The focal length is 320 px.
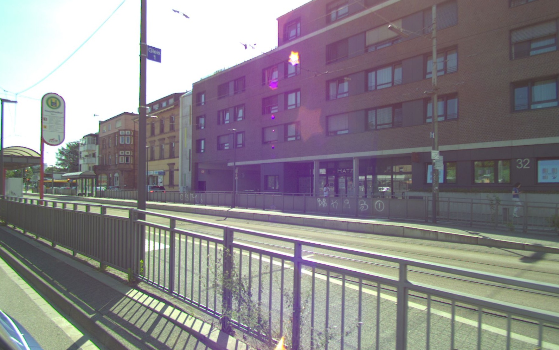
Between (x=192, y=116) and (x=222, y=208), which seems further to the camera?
(x=192, y=116)

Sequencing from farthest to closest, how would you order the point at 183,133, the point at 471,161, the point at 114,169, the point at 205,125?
the point at 114,169, the point at 183,133, the point at 205,125, the point at 471,161

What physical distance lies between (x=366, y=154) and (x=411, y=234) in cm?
1459

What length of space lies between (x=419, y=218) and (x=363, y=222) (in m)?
2.47

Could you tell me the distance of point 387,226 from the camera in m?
10.4

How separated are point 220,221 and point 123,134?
50845 millimetres

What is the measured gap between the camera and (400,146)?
22.2 m

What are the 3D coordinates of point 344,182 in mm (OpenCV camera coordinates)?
(5615, 682, 27706)

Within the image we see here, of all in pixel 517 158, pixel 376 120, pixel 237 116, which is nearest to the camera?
pixel 517 158

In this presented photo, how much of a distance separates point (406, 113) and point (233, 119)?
19.0 metres

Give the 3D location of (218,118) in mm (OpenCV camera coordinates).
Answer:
(-7155, -6494, 36989)

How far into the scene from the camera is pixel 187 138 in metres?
41.9

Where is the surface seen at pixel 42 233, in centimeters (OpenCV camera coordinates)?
(-533, 128, 695)

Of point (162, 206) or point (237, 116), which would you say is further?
point (237, 116)

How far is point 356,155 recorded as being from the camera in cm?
2443

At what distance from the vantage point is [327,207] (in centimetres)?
1463

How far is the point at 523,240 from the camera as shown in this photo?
818cm

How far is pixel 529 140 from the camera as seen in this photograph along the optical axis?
17427 millimetres

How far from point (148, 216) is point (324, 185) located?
12519 mm

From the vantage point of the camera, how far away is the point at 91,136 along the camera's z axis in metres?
65.7

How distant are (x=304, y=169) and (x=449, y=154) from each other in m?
13.3

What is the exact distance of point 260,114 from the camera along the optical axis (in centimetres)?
3185

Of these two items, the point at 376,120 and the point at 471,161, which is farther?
the point at 376,120
